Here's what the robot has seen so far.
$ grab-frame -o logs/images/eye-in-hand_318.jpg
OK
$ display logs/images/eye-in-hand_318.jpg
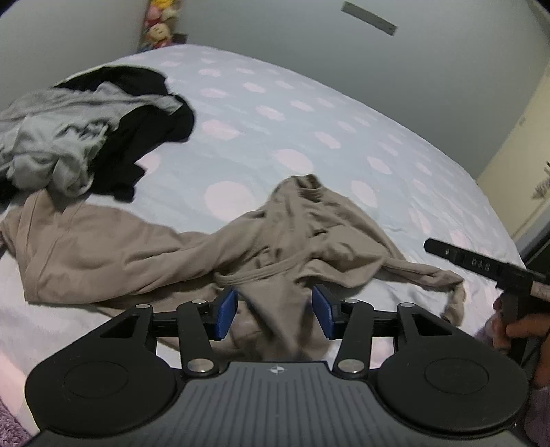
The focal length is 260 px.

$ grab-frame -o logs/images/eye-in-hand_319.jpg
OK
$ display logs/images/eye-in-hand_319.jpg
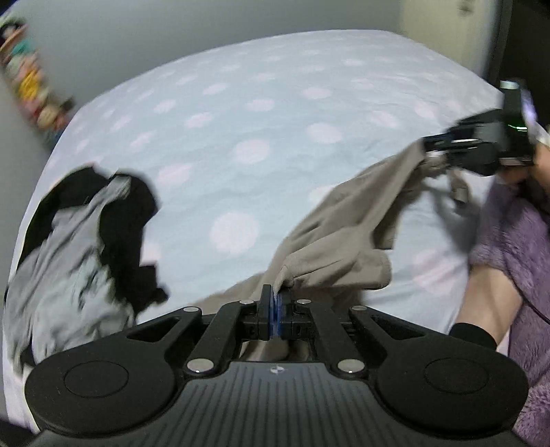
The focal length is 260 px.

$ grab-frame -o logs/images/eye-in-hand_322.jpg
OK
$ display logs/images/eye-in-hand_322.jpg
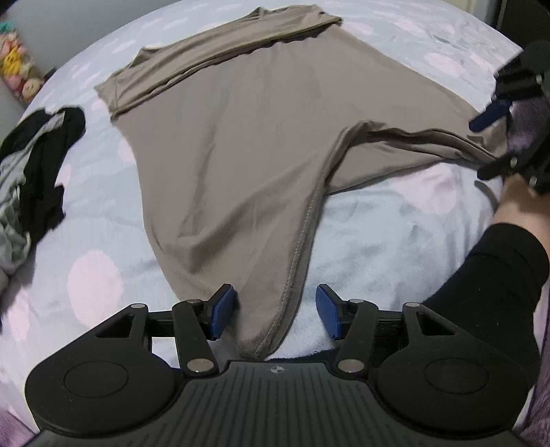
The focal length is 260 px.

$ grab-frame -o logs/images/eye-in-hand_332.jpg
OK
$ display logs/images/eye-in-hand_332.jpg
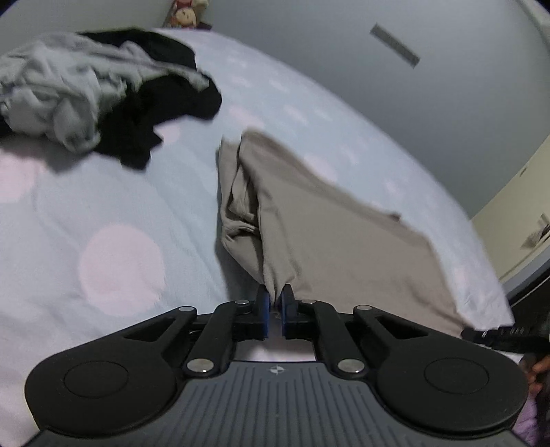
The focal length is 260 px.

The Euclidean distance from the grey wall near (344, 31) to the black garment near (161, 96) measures 1707 mm.
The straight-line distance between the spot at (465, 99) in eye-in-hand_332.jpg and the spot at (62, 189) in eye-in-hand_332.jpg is 2243 mm.
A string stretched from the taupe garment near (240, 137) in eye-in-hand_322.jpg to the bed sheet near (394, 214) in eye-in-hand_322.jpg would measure 147 mm.
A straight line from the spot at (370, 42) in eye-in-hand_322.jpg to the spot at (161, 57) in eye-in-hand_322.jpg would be 327 mm long.
